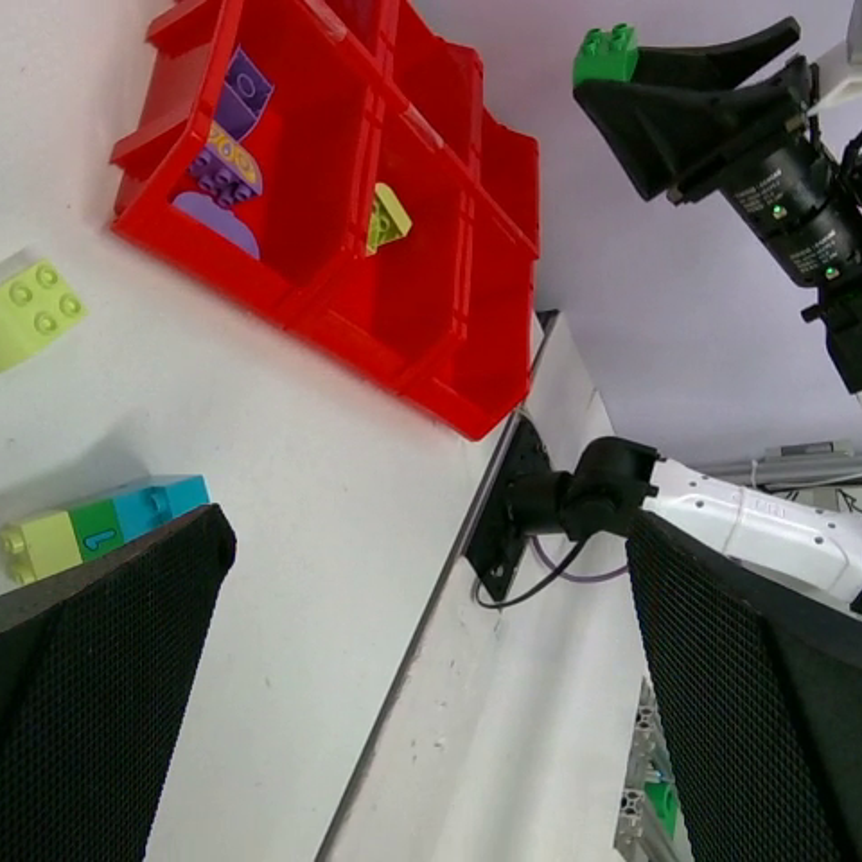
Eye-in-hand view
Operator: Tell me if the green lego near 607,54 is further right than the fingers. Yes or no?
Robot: Yes.
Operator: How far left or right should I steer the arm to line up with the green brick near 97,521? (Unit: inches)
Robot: Left: 6.1 inches.
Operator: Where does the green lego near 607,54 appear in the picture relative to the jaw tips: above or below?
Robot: Above.
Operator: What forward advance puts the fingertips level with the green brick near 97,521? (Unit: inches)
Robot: About 3.5 inches.
